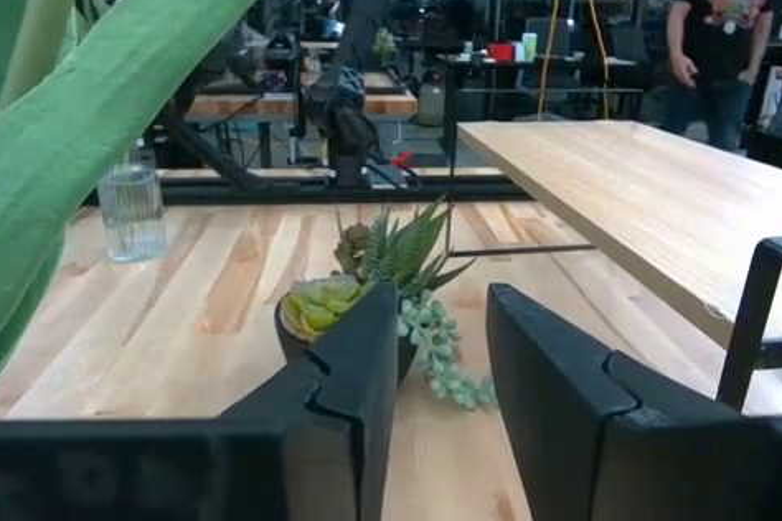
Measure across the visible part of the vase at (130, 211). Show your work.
Actual size: about 6.0 cm
Edges: (103, 216), (161, 207)
Size in the image = sqrt((161 - 103)^2 + (216 - 207)^2) = 59 px
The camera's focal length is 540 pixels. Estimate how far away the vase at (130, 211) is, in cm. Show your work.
Distance = focal length * actual size / size in the image = 540 * 6.0 / 59 = 54.9 cm
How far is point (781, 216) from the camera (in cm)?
29.1
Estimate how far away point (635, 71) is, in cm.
354.6
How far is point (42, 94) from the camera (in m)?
0.068
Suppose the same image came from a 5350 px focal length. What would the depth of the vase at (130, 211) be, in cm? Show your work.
Distance = focal length * actual size / size in the image = 5350 * 6.0 / 59 = 544.1 cm
